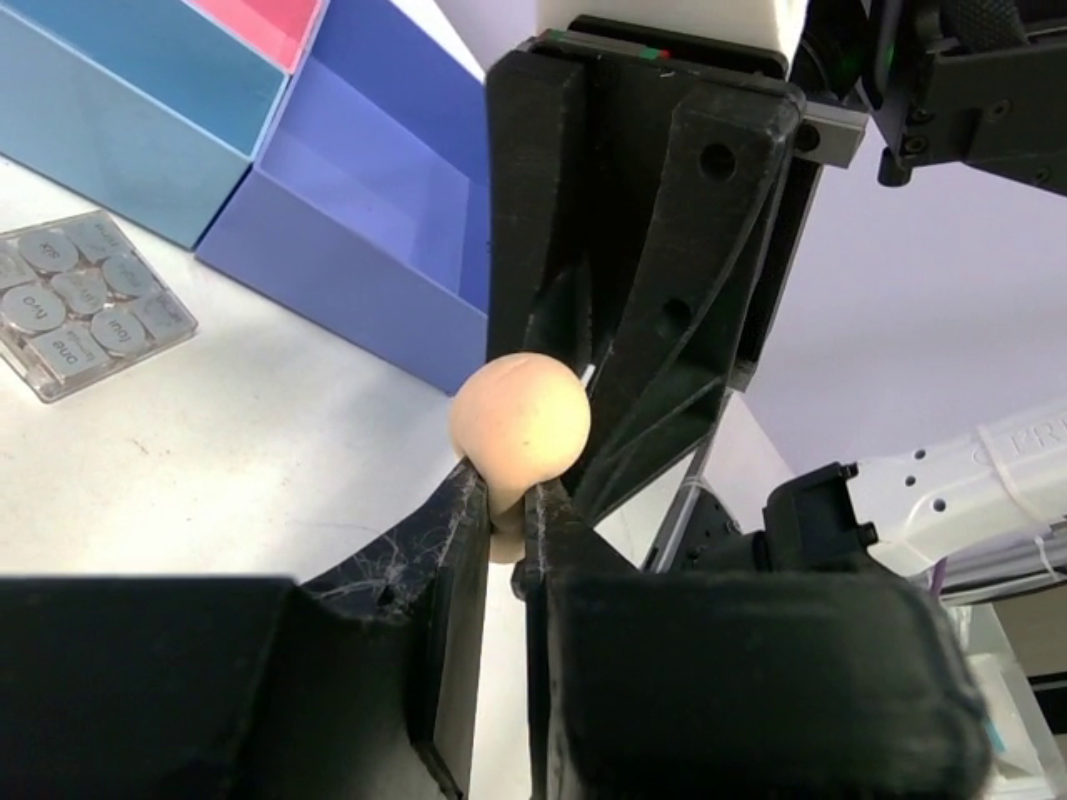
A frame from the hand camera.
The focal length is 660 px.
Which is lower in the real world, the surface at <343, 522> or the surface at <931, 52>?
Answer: The surface at <343, 522>
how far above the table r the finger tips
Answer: 6.9 inches
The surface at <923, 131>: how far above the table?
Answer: 10.9 inches
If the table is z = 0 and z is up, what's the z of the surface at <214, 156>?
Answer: 2.5 inches
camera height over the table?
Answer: 10.8 inches
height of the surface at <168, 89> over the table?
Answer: 1.0 inches
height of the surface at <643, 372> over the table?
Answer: 8.2 inches
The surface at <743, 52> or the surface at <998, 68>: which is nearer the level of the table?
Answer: The surface at <743, 52>
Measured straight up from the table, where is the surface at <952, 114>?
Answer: 11.2 inches
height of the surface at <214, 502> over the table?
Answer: 0.0 inches
